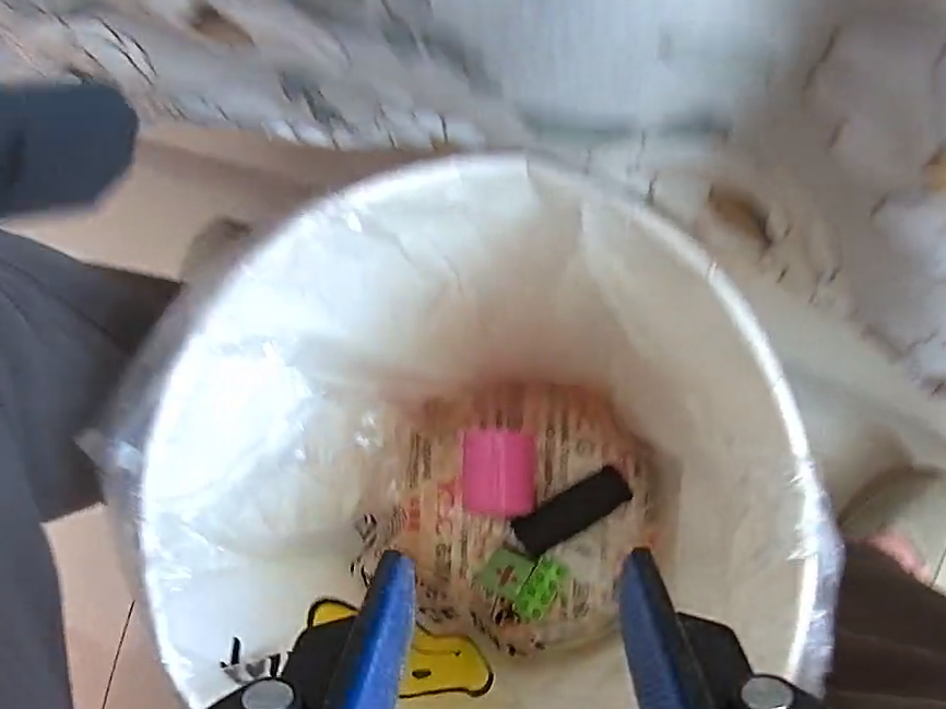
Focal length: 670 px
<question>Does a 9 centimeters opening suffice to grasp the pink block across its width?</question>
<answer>yes</answer>
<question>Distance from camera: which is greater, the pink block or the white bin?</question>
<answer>the pink block</answer>
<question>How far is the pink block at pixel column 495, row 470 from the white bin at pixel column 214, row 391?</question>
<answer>roughly 22.2 centimeters</answer>
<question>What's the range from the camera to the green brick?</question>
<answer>roughly 46.1 centimeters</answer>
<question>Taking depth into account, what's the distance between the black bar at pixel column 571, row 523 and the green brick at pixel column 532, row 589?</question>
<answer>roughly 5.4 centimeters</answer>
